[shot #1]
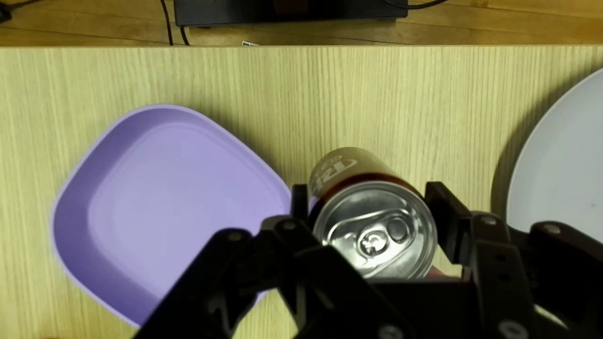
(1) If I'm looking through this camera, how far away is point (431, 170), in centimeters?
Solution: about 31.9 centimeters
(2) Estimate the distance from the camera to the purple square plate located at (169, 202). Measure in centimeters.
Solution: about 31.3 centimeters
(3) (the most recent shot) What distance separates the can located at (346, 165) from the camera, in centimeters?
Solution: about 17.7 centimeters
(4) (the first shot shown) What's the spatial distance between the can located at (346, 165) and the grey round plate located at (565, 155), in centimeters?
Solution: about 26.1 centimeters
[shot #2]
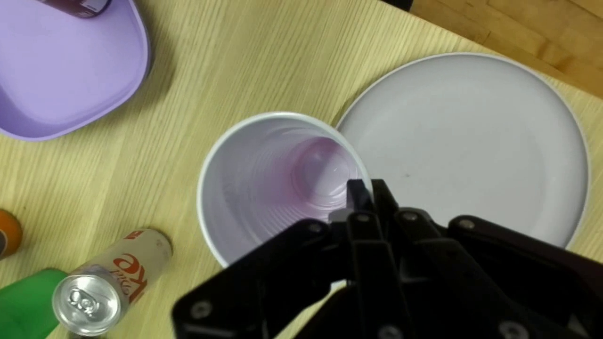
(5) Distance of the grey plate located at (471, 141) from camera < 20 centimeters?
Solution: no
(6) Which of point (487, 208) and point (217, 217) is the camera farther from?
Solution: point (487, 208)
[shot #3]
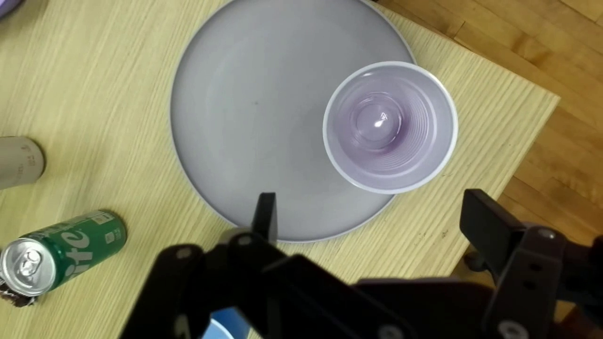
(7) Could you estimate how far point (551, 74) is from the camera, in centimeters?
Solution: about 100.8 centimeters
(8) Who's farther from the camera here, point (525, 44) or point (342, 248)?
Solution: point (525, 44)
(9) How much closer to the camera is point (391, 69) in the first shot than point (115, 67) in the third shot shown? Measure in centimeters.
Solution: 8.2 centimeters
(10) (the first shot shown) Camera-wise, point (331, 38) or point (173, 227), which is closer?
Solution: point (173, 227)
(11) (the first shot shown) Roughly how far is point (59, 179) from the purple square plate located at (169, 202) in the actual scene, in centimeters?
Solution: about 9.8 centimeters
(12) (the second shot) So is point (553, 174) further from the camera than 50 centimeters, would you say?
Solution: no
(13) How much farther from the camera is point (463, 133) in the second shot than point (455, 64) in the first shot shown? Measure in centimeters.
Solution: 4.8 centimeters
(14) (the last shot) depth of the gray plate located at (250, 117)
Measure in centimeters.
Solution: about 37.4 centimeters
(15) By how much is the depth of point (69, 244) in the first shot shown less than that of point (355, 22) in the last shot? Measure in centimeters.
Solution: 4.7 centimeters
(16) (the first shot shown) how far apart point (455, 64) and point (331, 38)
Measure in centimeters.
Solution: about 74.7 centimeters
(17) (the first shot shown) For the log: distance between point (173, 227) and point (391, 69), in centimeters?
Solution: about 24.2 centimeters
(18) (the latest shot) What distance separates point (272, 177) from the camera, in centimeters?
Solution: about 37.9 centimeters
